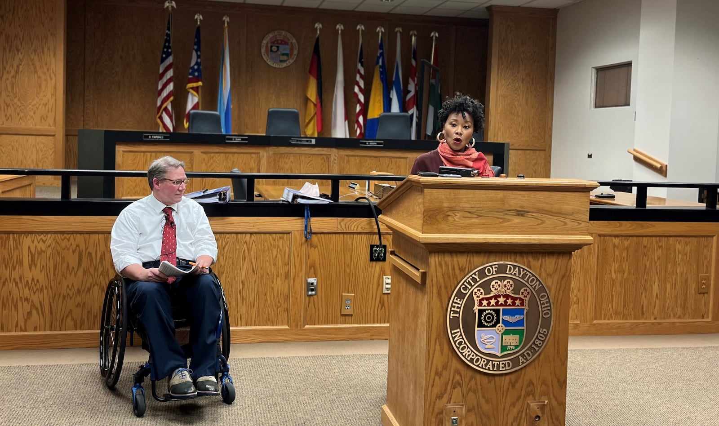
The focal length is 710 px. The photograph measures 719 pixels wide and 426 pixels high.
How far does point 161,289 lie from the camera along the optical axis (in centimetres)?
282

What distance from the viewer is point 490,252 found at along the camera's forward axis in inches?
83.7

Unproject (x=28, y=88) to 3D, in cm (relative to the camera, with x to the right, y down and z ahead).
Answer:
(-454, -171, 977)

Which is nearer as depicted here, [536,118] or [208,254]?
[208,254]

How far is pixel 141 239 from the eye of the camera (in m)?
3.02

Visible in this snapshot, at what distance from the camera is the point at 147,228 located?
3031mm

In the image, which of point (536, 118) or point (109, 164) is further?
point (536, 118)

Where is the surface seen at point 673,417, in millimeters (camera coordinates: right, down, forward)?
(1242, 809, 2820)

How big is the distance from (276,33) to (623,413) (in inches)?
377

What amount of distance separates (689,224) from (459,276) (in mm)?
2505

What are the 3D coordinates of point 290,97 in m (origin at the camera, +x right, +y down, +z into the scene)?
(-1.13, -1.87, 11.59)

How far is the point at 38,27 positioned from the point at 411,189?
9.05 m

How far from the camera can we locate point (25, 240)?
3.46 m

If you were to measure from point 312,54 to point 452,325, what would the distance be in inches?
377

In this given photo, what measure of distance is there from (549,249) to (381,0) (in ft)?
29.9

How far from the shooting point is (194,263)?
3.10m

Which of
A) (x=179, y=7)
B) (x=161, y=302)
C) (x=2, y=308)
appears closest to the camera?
(x=161, y=302)

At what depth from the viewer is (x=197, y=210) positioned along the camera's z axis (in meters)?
3.21

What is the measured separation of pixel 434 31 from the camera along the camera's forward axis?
38.8 ft

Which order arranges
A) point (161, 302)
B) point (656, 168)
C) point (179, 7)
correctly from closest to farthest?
point (161, 302) → point (656, 168) → point (179, 7)

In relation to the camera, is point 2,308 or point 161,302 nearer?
point 161,302

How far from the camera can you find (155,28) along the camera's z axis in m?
11.0

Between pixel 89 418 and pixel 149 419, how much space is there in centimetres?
22
